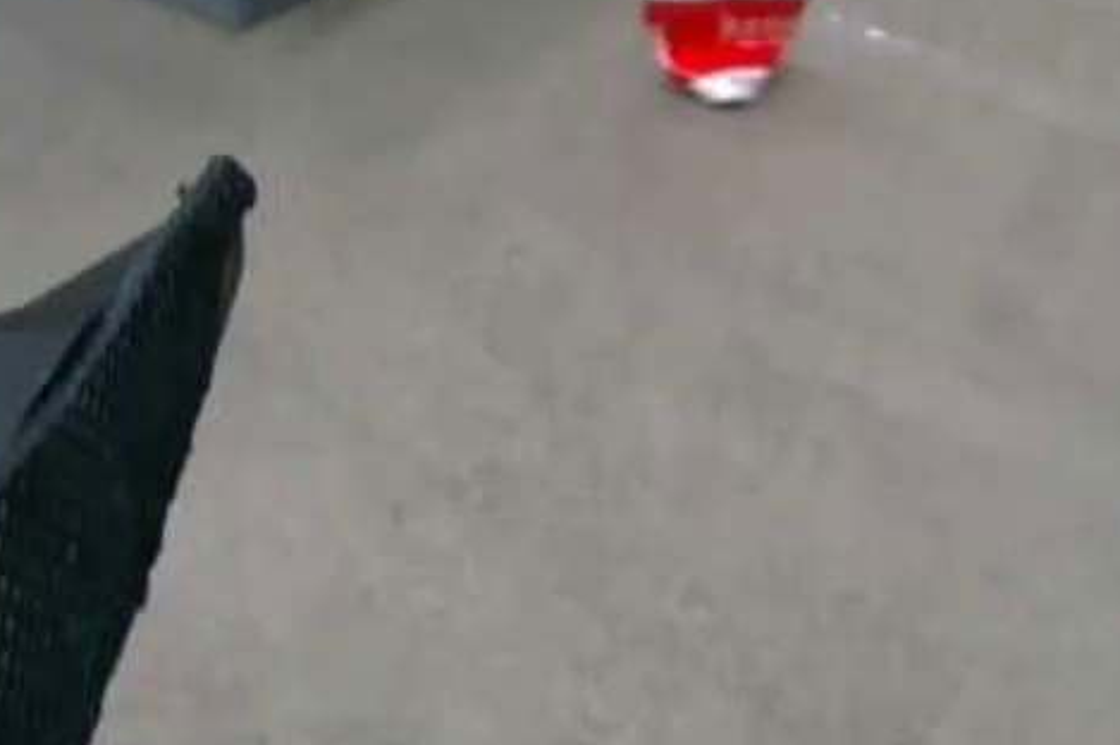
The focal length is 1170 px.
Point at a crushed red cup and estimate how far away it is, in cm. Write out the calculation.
Position in the image: (727, 27)
Edge pixels: (650, 37), (794, 37)
Size in pixels = 794 - 650 = 144 px
Actual size: about 12.9 cm
Depth = focal length * actual size / size in pixels = 1170 * 12.9 / 144 = 104.8 cm
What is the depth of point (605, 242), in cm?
91.4
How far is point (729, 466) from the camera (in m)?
0.747
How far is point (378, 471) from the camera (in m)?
0.738
